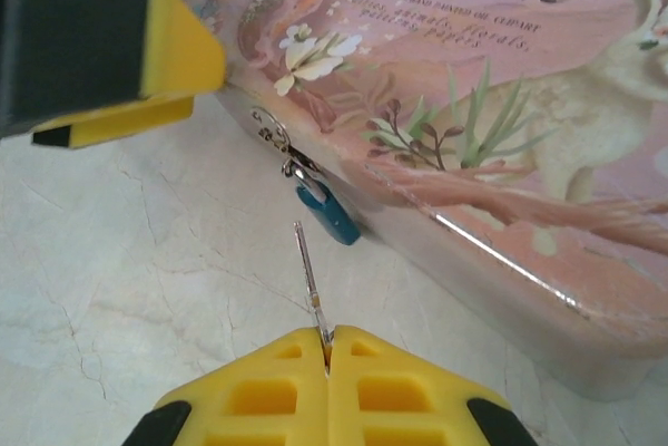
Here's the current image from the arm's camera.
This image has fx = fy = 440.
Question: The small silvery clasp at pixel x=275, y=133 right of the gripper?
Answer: no

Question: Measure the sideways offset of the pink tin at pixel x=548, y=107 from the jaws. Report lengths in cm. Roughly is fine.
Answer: 5 centimeters right

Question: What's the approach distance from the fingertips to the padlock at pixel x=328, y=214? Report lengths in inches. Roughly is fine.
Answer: roughly 3 inches

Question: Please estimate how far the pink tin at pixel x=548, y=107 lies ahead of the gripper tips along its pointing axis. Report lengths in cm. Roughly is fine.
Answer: roughly 3 centimeters

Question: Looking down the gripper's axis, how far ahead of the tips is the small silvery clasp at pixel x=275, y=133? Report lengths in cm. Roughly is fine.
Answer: roughly 8 centimeters

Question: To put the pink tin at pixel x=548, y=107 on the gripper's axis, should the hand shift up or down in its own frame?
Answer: up

